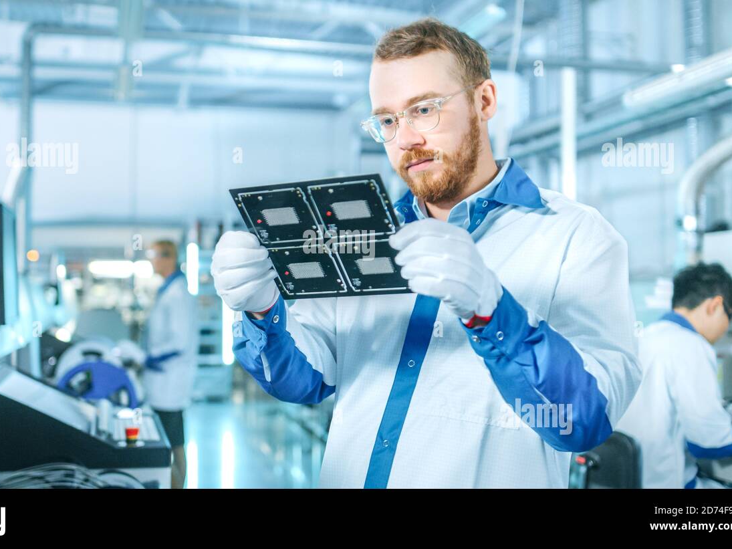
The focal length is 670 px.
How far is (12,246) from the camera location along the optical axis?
226cm

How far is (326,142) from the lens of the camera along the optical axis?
9.28m

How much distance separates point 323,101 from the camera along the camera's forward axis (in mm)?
9187

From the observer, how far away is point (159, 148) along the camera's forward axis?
27.8 ft

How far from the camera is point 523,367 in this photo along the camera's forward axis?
100 cm

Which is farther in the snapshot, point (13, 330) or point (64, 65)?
point (64, 65)

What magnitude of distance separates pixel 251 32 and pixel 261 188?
655cm

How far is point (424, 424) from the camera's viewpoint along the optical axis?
1.21 metres

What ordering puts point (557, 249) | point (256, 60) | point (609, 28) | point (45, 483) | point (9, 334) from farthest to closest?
point (256, 60)
point (609, 28)
point (9, 334)
point (45, 483)
point (557, 249)

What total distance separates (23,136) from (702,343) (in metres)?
4.21

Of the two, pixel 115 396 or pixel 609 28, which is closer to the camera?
pixel 115 396

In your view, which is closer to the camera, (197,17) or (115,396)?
(115,396)

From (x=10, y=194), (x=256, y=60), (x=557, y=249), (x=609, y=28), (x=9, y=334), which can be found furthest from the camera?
(x=256, y=60)

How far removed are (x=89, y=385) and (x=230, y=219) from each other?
419 cm

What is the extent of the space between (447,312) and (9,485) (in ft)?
3.76

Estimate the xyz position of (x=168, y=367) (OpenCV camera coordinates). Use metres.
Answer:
(-1.24, 0.58, 4.16)

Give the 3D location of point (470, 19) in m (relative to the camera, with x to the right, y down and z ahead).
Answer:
(0.62, -1.52, 4.05)

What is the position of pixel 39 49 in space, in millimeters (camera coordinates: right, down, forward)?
(-3817, -2623, 7727)

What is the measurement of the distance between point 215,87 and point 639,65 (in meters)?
5.22

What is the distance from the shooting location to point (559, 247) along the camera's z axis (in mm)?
1194

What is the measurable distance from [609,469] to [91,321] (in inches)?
227

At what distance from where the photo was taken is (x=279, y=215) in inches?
43.8

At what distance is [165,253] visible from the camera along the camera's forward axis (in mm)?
4542
